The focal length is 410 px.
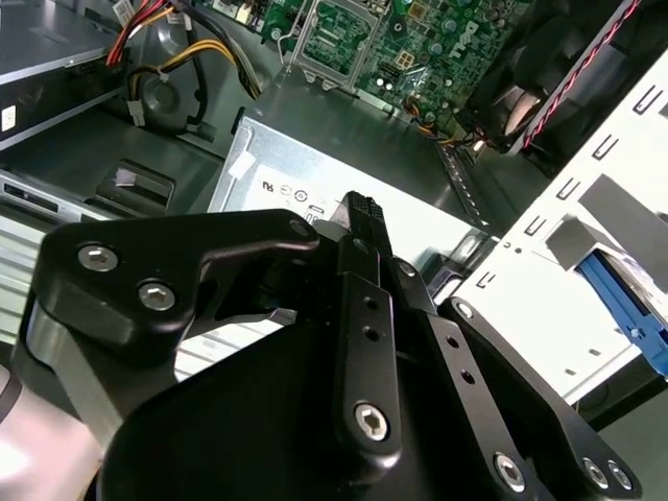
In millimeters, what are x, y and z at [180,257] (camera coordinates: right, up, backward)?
(-31, -2, -83)

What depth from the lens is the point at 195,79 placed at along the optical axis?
325 millimetres

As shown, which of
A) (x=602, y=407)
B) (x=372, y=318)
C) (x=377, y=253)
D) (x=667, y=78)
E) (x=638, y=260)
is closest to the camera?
(x=372, y=318)

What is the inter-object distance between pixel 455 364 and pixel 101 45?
30.6 centimetres

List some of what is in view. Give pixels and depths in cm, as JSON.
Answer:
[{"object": "grey fixture block", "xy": [585, 236], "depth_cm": 36.3}]

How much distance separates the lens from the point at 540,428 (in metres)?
0.090

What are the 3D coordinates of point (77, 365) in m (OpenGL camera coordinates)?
(-0.043, -0.020, -0.069)

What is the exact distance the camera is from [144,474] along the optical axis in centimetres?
5.1

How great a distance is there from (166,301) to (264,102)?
0.168 meters

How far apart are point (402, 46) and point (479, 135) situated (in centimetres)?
10.9

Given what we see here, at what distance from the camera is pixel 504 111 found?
0.242 m

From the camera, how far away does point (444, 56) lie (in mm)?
298

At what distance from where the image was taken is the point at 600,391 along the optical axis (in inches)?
67.79

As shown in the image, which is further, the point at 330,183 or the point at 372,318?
the point at 330,183

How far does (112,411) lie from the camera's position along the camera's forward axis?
63mm

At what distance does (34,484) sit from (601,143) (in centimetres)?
49.5

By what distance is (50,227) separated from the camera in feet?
0.710

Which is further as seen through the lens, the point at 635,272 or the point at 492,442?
the point at 635,272
